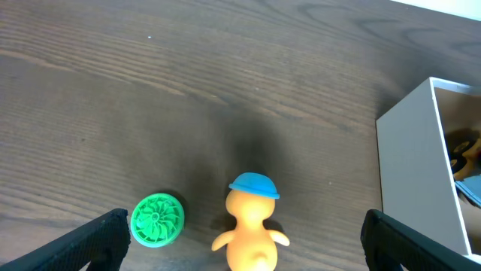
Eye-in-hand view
If the robot's rightward approach in the camera view was meant to end in line with the green ribbed disc at (157, 220), which error did it make, overshot or stopped short? Answer: Overshot.
Which border of the frame, left or right, lies nearest the green ribbed disc at (157, 220)? Answer: Left.
